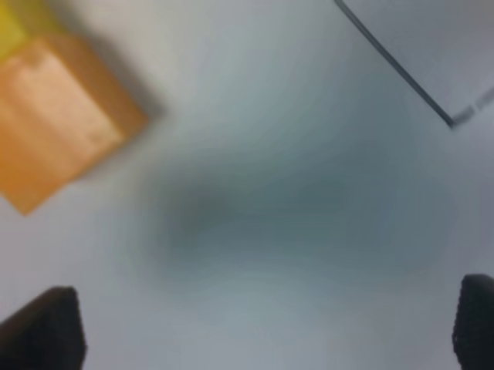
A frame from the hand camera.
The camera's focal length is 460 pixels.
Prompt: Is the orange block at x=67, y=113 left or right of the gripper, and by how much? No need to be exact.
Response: 6 cm left.

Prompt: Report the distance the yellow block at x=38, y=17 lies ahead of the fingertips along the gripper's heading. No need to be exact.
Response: About 7 cm.

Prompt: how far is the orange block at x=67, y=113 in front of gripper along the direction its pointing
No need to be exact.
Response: About 4 cm.

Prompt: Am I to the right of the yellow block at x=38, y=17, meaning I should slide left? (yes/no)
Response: Yes.

